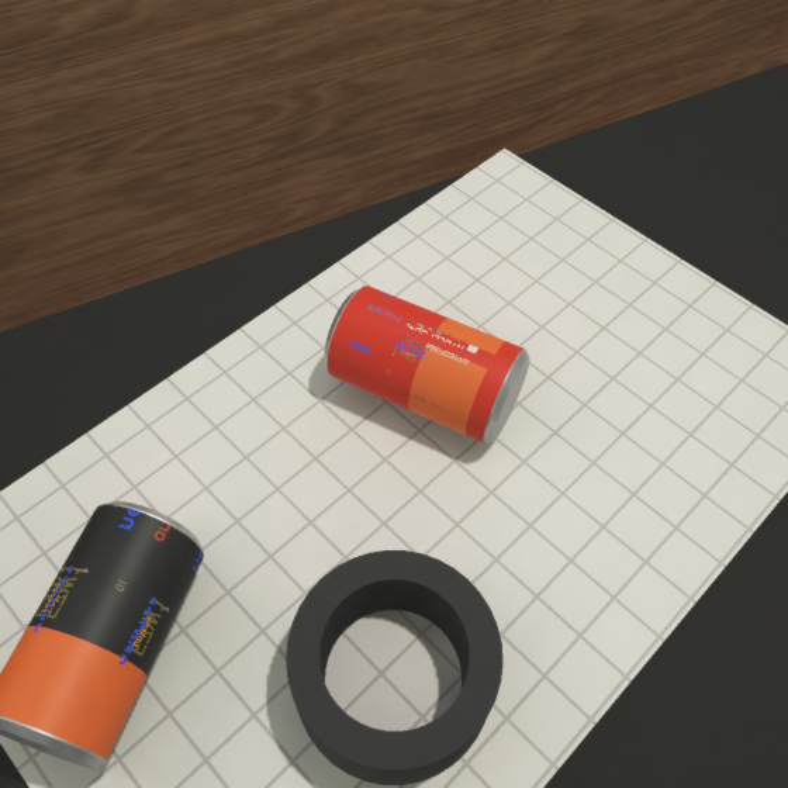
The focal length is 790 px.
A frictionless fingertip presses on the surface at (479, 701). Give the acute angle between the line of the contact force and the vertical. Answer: 0°.
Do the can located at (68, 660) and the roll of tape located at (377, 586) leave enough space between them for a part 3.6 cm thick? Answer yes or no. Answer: Yes.
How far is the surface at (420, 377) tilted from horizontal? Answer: 52°.
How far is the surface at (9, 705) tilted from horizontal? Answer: 16°.
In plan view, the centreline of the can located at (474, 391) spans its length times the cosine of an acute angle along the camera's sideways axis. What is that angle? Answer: 27°.
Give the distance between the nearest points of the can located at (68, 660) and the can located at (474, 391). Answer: 14.1 cm.
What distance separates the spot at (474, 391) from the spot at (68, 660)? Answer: 26.2 cm.
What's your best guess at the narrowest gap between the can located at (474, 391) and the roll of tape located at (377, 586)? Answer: 9.4 cm.
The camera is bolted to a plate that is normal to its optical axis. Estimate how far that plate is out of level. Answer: 34°.
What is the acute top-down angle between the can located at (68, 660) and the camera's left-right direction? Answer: 73°.
